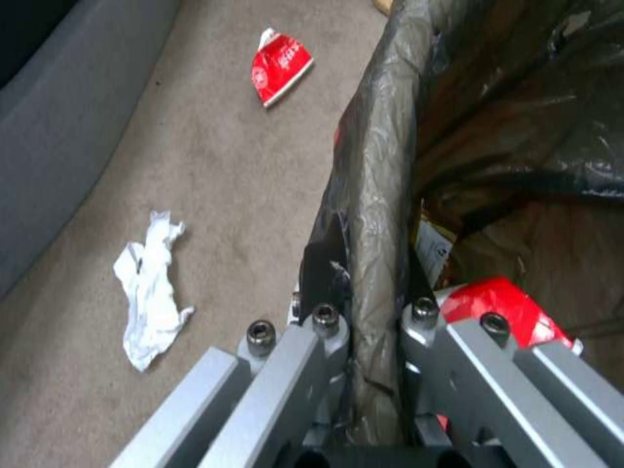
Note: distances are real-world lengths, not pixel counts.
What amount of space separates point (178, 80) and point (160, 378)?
57.0 cm

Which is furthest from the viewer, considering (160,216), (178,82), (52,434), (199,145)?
(178,82)

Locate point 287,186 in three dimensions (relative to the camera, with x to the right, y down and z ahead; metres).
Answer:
(-0.047, -0.076, 0.623)

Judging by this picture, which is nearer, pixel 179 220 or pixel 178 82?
pixel 179 220

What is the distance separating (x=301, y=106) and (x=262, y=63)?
11.4cm

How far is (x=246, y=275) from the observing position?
54.7cm

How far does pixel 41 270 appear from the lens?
1.907ft

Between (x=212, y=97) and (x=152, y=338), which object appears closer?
(x=152, y=338)

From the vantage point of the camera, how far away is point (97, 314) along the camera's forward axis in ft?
1.77

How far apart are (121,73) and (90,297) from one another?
0.39 meters

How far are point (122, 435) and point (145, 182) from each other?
37.0cm

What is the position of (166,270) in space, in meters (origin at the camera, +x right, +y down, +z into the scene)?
(-0.249, 0.042, 0.544)

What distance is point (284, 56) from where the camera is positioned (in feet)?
2.44

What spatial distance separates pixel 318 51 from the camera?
2.667ft

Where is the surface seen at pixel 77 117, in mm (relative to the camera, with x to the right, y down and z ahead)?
(-446, -173, 597)

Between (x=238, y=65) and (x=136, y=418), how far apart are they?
25.06 inches

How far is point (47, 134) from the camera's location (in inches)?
21.45

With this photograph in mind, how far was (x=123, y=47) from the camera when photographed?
0.70 metres

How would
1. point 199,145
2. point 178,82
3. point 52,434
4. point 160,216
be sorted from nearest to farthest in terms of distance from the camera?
1. point 52,434
2. point 160,216
3. point 199,145
4. point 178,82

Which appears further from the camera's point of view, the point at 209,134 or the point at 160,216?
the point at 209,134

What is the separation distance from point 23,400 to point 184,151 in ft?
1.39

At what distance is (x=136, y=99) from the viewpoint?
76.2 centimetres

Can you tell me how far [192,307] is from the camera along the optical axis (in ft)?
1.72
